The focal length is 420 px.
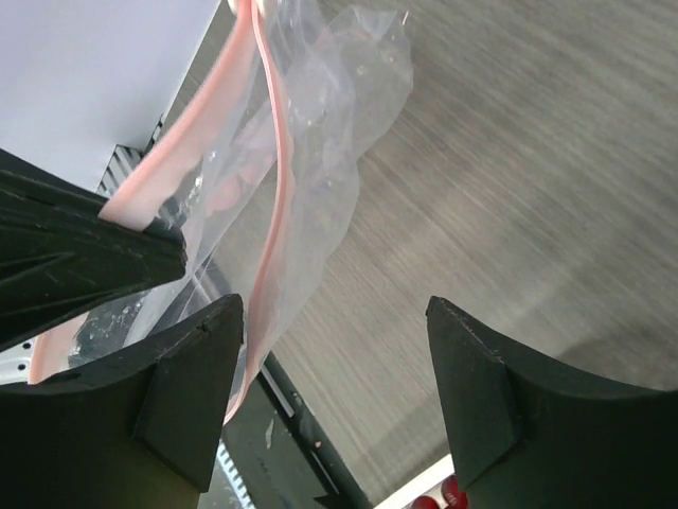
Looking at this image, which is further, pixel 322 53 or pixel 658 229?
pixel 322 53

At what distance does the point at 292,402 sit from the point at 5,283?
0.359 meters

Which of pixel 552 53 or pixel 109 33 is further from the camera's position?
pixel 109 33

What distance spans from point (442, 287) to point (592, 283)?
0.352 ft

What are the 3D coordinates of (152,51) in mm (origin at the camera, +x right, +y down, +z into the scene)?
(-259, -278, 564)

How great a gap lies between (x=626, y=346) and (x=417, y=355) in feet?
0.493

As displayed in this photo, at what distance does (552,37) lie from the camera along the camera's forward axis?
11.31 inches

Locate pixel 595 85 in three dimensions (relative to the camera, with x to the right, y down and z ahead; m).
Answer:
(0.170, -0.112, 0.273)

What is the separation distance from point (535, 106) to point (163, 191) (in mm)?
268

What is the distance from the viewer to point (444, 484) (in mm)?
277

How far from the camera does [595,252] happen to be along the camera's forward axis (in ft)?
0.903

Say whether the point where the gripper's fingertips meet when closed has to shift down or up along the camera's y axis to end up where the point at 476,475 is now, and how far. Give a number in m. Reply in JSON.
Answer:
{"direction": "down", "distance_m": 0.032}

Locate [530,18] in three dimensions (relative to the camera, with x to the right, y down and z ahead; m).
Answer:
(0.137, -0.169, 0.295)

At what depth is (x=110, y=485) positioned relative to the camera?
0.068m

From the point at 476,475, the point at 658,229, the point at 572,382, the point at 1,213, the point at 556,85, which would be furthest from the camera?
the point at 556,85

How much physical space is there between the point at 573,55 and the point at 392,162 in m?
0.152

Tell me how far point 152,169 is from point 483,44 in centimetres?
28.7

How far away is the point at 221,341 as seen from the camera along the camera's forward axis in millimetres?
120

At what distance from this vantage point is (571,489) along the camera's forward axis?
6.1 centimetres

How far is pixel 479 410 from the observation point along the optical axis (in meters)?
0.091

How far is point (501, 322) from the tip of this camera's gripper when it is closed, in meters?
0.208

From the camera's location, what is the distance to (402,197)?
0.360 metres

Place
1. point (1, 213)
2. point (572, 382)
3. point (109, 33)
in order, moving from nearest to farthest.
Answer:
point (572, 382)
point (1, 213)
point (109, 33)

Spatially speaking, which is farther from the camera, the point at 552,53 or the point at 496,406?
the point at 552,53

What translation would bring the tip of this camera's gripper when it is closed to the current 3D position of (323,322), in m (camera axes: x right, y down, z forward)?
(-0.014, 0.050, 0.263)

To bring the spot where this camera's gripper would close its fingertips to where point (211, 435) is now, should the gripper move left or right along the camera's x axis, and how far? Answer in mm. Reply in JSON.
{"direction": "left", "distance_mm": 32}

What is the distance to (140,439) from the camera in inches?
2.84
